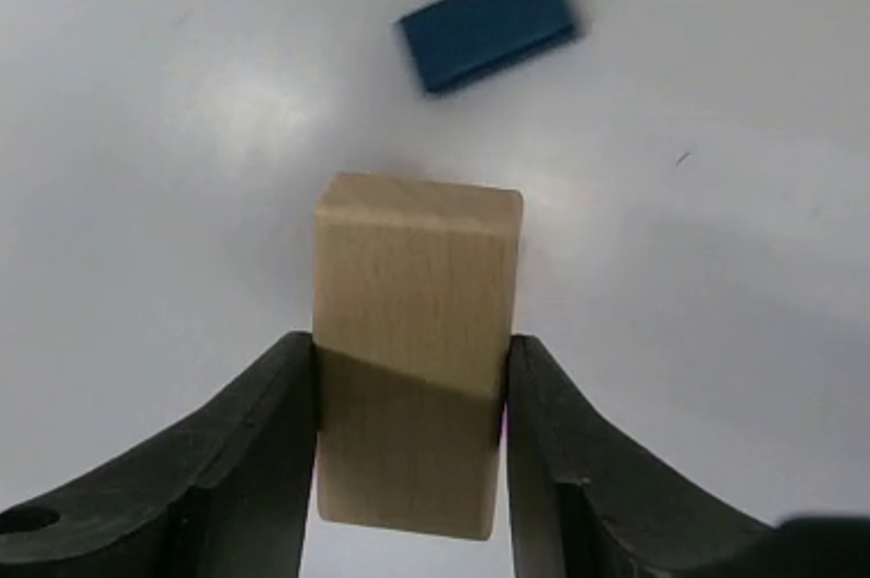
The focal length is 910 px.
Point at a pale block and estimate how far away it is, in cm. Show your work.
Position in the image: (417, 350)
Opposite edges: (390, 528), (421, 180)
Apparent size = √((421 − 390)² + (528 − 180)²) = 349 px
Real size ≈ 5.6 cm
Distance from the camera = focal length × real size ÷ apparent size = 910 × 5.6 ÷ 349 = 14.6 cm
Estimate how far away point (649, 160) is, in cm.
31.4
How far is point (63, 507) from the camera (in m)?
0.077
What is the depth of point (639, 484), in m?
0.085
